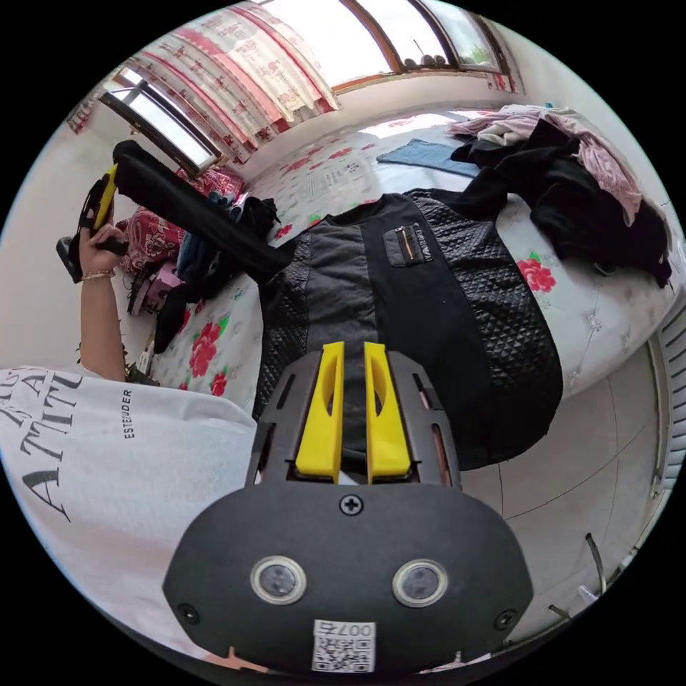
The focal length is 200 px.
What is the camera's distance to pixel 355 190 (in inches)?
22.61

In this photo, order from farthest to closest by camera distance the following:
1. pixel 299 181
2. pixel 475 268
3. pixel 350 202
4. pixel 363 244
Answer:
1. pixel 299 181
2. pixel 350 202
3. pixel 363 244
4. pixel 475 268

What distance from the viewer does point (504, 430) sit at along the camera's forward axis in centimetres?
21.2

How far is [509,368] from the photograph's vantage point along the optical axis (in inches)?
8.74

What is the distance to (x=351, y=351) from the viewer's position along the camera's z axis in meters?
0.346

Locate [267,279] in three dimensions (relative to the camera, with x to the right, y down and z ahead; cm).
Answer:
(-19.6, -19.2, 50.5)

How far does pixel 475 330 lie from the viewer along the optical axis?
0.861 feet

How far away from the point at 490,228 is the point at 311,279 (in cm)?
40.5

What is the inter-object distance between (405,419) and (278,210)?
3.435 ft

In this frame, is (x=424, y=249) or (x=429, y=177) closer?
(x=424, y=249)

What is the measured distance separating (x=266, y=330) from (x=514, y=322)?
1.642ft

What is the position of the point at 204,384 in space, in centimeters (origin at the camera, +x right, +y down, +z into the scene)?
(-43.0, 10.7, 55.0)

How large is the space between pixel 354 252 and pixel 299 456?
447 millimetres

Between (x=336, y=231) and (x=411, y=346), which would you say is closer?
(x=411, y=346)

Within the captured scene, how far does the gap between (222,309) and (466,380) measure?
0.747m

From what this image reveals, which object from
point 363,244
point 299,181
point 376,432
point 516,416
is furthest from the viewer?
point 299,181

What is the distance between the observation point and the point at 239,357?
50.4cm

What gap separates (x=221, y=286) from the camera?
71.9 centimetres

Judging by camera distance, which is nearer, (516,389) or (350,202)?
(516,389)

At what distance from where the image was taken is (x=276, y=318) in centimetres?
45.7

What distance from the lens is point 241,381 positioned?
46.6cm

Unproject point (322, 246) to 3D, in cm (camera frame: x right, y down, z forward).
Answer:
(-4.6, -26.9, 48.4)

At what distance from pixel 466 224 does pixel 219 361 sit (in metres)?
0.733
